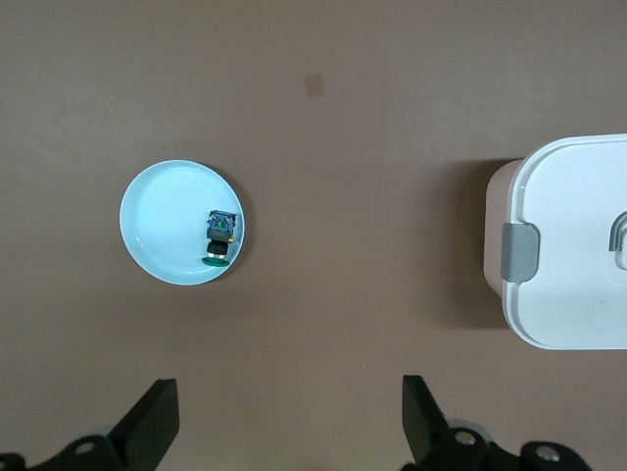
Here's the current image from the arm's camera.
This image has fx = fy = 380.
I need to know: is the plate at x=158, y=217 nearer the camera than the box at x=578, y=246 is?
Nope.
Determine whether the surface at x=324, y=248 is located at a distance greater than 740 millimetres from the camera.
Nope.
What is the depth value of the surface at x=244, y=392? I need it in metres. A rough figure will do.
~0.62 metres.
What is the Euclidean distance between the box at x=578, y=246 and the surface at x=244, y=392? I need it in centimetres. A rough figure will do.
~51 centimetres.
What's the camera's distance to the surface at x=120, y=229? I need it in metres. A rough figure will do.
~0.57 metres.
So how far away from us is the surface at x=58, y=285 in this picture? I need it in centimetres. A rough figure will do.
~59 centimetres.
